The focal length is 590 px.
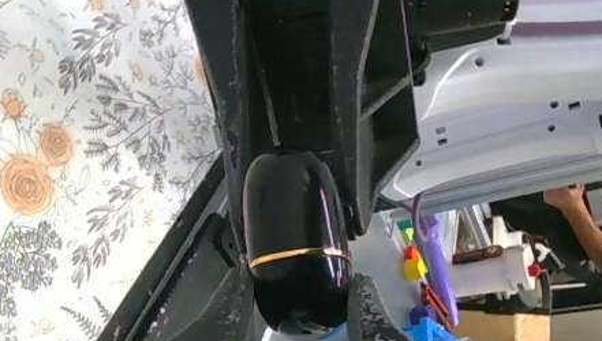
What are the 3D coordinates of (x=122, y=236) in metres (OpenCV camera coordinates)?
(-0.136, 0.051, 0.447)

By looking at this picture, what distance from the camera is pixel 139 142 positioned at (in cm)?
49.1

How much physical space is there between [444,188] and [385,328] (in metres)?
0.750

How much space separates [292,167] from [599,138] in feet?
1.287

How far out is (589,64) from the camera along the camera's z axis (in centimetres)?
35.6

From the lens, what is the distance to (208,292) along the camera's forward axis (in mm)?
517

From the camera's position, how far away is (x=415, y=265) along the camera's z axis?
3.134 ft

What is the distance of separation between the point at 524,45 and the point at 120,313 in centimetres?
33.0

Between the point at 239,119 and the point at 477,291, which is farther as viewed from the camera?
the point at 477,291

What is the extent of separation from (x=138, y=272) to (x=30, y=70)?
0.541 ft

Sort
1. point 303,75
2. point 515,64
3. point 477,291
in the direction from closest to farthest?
point 303,75 < point 515,64 < point 477,291

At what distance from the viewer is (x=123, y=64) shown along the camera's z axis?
19.61 inches

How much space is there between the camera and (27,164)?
0.391 meters

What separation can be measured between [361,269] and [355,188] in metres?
0.669

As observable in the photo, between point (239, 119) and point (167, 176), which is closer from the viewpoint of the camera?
point (239, 119)

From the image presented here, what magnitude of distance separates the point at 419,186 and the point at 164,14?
0.289 metres

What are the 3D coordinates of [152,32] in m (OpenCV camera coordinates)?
(-0.135, -0.125, 0.543)

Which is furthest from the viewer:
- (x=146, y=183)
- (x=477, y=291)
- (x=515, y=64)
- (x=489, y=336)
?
(x=489, y=336)

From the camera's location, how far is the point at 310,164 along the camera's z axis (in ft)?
0.420

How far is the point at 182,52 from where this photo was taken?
0.574m

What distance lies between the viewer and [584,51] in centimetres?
35.7

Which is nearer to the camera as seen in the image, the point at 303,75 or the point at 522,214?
the point at 303,75

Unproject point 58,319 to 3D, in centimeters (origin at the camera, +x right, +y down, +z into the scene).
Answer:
(-15.9, 9.8, 37.9)
